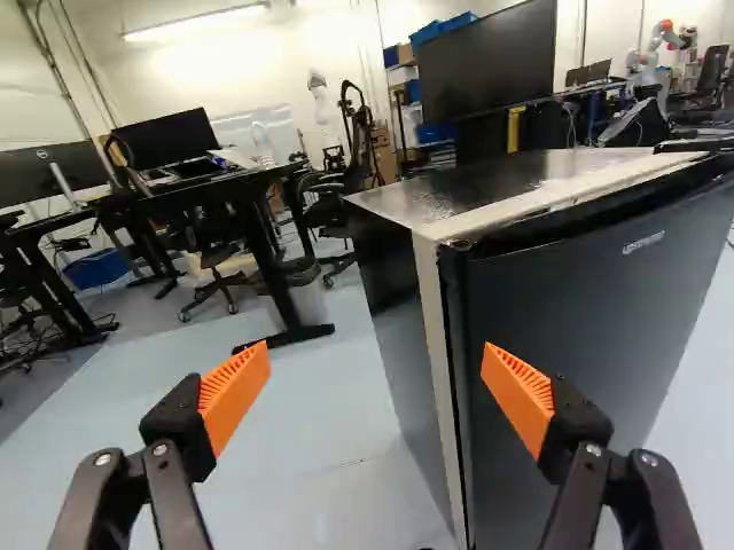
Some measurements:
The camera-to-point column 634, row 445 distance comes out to 1.9 feet.
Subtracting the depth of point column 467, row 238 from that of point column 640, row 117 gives 13.0 feet.
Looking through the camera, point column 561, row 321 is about 1.0 feet away.
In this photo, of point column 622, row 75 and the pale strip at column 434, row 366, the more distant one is point column 622, row 75.
